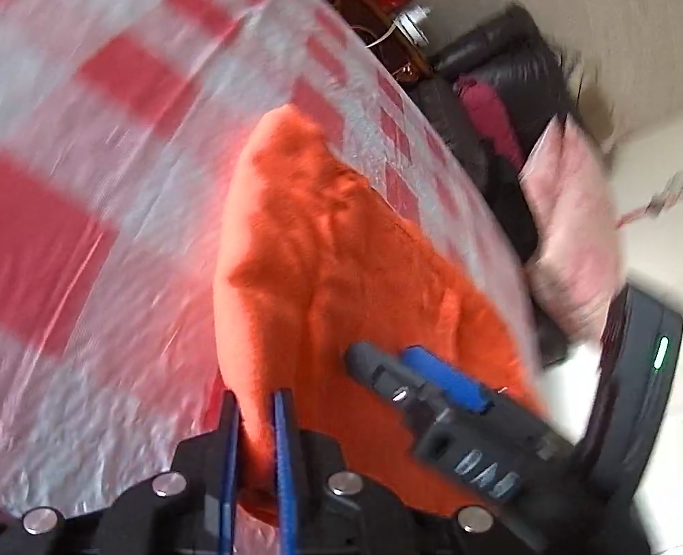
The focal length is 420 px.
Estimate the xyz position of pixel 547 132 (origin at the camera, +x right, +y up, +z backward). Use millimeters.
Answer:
(660, 448, -1155)

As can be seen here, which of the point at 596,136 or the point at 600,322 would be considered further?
the point at 596,136

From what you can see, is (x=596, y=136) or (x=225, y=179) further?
(x=596, y=136)

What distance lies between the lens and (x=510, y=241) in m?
0.986

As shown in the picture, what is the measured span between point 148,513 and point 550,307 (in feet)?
4.182

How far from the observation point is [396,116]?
19.91 inches

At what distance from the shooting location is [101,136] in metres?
0.163

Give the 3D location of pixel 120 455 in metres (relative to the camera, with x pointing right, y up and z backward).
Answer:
(-0.075, -0.062, -0.123)

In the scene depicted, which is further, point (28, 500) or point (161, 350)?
point (161, 350)

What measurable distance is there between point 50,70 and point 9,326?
12.8 cm

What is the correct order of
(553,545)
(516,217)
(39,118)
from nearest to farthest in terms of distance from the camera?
(553,545)
(39,118)
(516,217)

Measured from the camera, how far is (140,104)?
18.7cm

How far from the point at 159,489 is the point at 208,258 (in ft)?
0.427

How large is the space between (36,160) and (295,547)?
6.48 inches

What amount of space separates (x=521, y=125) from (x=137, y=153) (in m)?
1.324

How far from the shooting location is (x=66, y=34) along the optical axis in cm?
16.0

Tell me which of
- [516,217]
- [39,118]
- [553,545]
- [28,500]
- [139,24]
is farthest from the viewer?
[516,217]

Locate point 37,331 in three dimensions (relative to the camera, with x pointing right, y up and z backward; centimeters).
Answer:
(-10.1, -1.7, -11.4)

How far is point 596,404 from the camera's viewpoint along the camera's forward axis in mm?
128

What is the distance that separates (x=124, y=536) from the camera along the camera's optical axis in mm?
54

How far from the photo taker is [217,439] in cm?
9.2

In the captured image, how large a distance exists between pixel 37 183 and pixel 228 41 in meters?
0.206

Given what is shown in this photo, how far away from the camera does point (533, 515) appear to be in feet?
0.417
